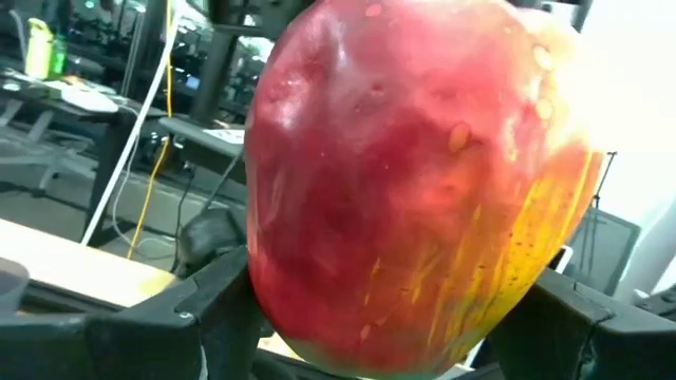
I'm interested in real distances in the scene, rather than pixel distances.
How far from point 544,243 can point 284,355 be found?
31.2 centimetres

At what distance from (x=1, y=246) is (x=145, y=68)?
2772 mm

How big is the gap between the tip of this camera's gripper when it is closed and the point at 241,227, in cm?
17.9

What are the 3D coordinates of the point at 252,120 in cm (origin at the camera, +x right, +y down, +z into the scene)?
(-1.9, -1.5, 7.2)

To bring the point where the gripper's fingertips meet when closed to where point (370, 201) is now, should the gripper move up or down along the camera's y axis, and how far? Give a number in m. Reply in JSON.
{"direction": "up", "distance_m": 0.018}

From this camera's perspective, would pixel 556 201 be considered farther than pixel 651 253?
No

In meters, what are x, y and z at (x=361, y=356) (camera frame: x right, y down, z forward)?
(0.004, 0.035, 0.073)

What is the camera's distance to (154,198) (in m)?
2.335

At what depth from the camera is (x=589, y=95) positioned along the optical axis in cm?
6.2

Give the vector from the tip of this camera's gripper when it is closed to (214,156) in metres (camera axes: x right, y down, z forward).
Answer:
(-0.227, -0.082, 0.477)

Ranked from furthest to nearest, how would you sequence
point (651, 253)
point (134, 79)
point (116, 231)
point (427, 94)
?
point (134, 79) → point (651, 253) → point (116, 231) → point (427, 94)

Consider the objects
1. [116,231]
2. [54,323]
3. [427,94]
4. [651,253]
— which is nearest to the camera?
[54,323]

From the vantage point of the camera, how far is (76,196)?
2090 millimetres

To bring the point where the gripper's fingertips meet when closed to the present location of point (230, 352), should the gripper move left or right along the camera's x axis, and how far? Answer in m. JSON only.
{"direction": "left", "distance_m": 0.033}

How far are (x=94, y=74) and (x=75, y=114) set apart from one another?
6.287 ft

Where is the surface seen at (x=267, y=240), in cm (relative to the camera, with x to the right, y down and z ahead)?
(-1.6, 1.0, 7.3)

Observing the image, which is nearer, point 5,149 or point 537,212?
point 537,212

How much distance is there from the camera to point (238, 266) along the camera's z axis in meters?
0.080

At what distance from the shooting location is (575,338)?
6.6cm

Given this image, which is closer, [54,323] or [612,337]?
[54,323]

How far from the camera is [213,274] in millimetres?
75

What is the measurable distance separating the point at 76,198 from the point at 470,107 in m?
2.597

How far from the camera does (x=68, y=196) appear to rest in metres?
2.062

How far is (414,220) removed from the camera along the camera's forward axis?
0.200ft

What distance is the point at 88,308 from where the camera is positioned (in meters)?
0.301

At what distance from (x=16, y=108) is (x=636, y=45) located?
3818mm

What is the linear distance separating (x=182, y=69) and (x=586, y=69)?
3208 mm
